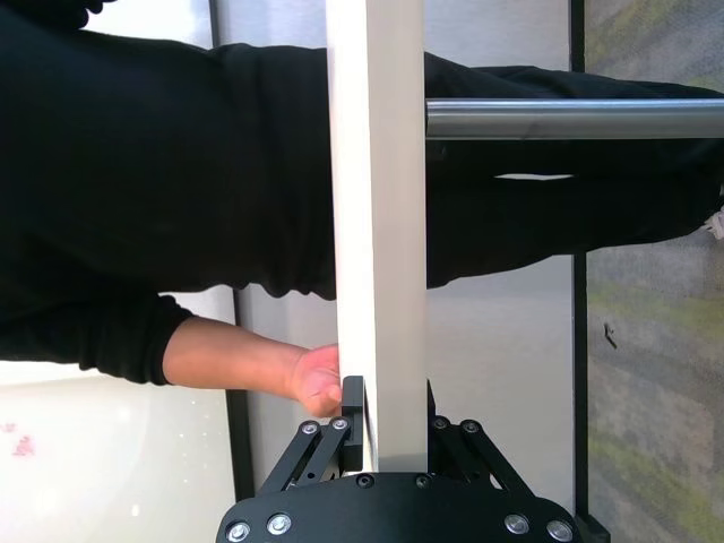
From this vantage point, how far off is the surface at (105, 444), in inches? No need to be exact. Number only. 45
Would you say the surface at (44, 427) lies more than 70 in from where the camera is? no
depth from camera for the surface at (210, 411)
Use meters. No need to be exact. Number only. 1.19
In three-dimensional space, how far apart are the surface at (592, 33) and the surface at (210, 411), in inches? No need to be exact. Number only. 57
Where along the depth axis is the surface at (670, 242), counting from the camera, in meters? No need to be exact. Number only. 1.00
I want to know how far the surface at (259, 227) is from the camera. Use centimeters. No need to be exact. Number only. 57
